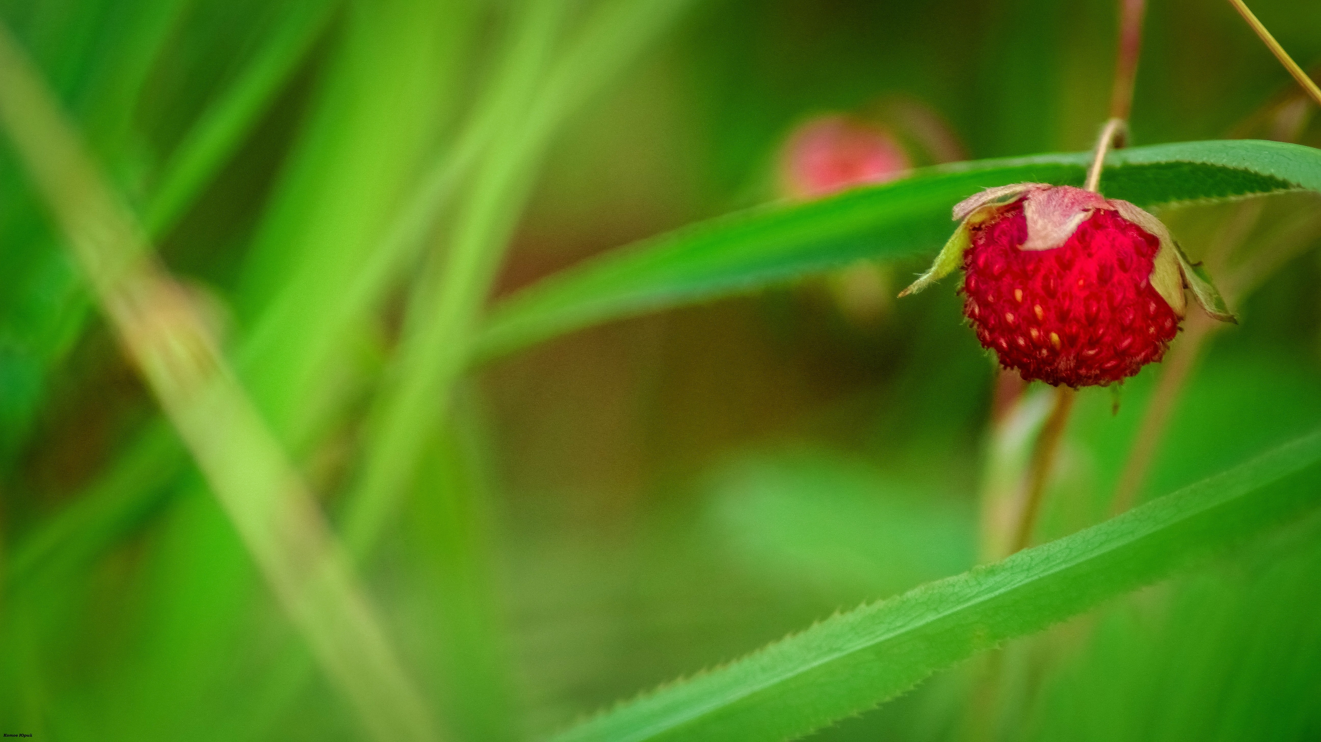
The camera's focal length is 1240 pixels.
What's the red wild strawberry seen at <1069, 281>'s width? roughly 1.0 centimeters
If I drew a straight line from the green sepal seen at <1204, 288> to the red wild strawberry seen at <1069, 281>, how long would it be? roughly 0.7 centimeters
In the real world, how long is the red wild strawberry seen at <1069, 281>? roughly 1.6 centimeters
